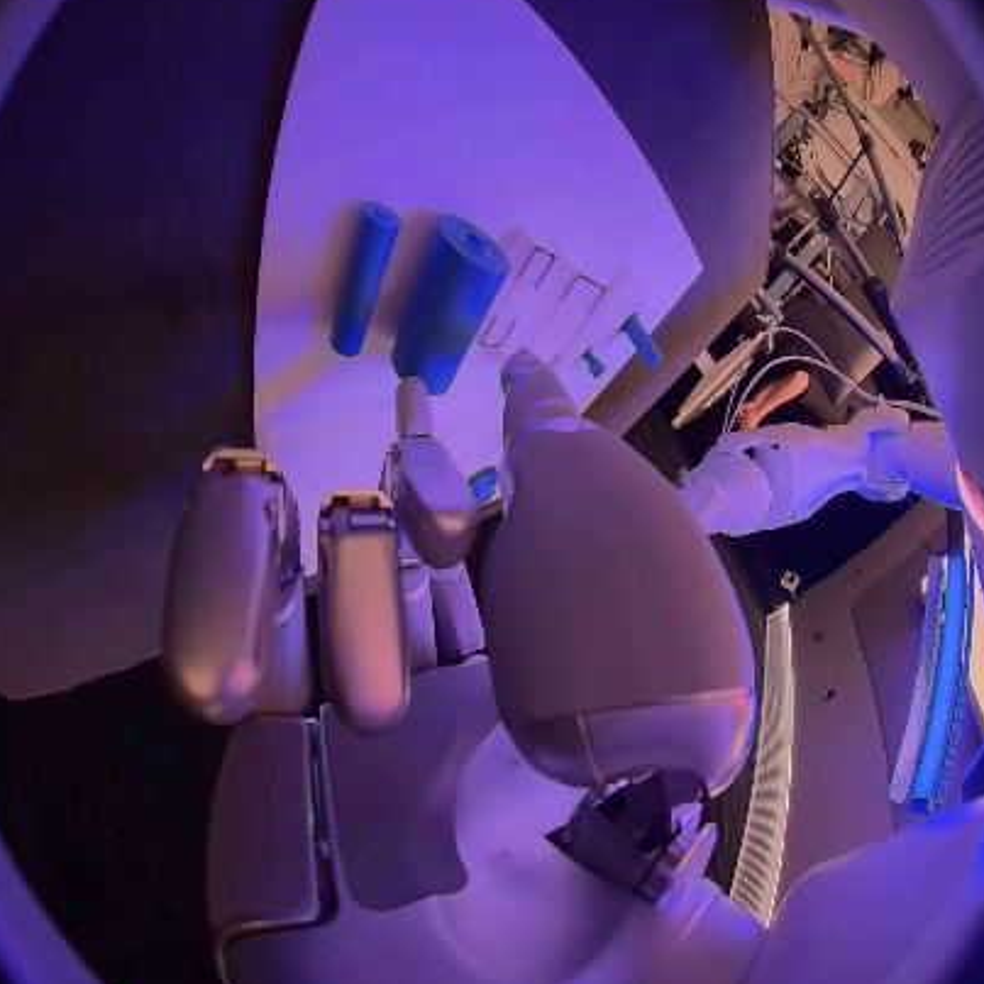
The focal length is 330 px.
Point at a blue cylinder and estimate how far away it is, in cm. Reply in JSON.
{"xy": [465, 269], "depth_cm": 10.8}
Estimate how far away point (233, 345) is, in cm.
10.4
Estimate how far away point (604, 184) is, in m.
0.146
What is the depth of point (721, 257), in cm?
30.4
